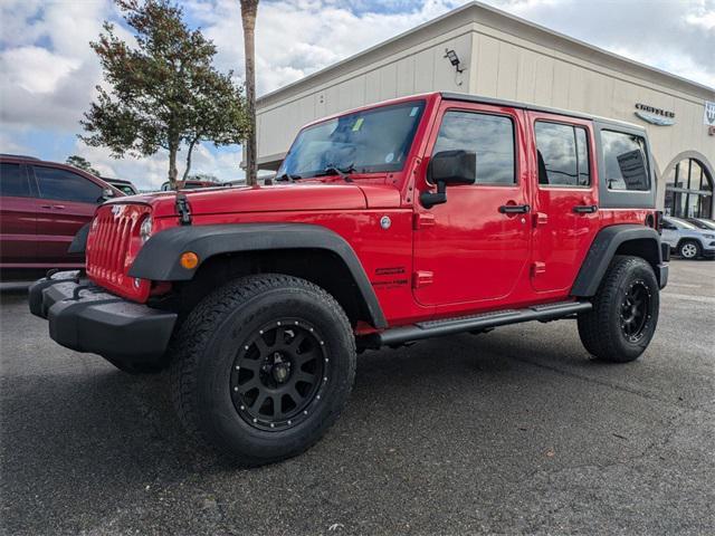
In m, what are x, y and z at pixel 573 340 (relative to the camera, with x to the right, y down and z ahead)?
(2.18, 0.73, 5.10)

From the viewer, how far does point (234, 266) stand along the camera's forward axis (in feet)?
8.73

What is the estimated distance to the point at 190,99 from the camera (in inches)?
482

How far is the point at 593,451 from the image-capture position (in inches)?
104

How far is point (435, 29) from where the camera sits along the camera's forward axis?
52.4 ft

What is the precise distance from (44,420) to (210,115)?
1088 cm

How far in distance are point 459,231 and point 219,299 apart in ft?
5.06

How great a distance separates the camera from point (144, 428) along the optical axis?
282 cm

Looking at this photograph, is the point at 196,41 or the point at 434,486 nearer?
the point at 434,486

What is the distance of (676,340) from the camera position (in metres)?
5.15

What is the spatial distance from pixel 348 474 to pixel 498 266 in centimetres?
171

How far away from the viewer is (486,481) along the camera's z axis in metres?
2.33

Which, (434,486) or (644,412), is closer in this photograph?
(434,486)

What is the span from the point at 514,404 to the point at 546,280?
98cm

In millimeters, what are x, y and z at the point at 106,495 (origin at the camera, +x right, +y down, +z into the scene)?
(-1075, 975, 2162)

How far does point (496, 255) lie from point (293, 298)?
1.55 m

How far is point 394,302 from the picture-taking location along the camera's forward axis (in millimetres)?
2928

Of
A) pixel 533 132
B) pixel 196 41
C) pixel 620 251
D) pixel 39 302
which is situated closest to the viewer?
pixel 39 302

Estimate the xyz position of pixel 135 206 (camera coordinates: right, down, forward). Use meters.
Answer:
(-1.15, -0.32, 2.62)

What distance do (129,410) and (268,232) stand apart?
1570 mm

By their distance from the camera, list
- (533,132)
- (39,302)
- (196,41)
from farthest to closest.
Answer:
(196,41) → (533,132) → (39,302)

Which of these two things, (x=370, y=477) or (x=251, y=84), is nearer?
(x=370, y=477)

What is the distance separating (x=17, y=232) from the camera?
6.38 meters
